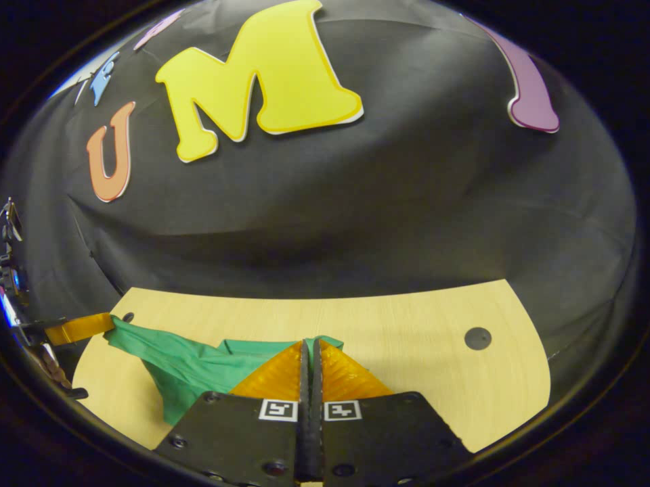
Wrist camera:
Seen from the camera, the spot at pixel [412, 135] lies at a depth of 23.5 centimetres.
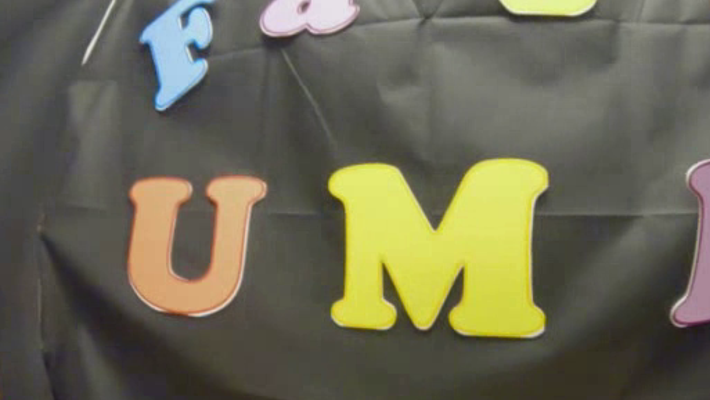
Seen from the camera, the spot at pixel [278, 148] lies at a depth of 80.2 centimetres.
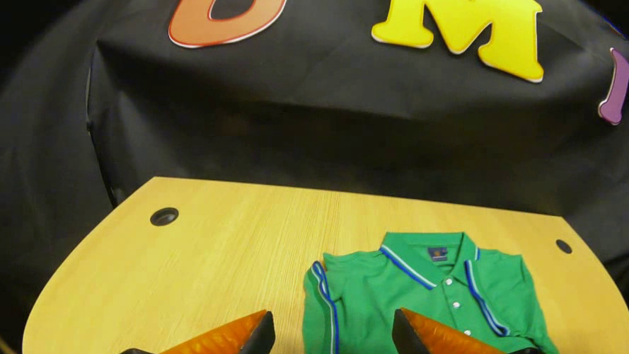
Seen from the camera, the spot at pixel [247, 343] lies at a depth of 7.9 centimetres.
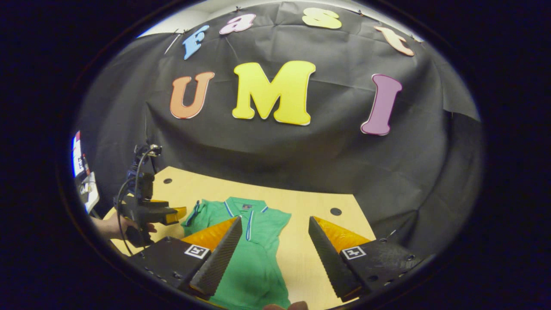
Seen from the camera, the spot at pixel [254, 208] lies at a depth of 50.9 centimetres.
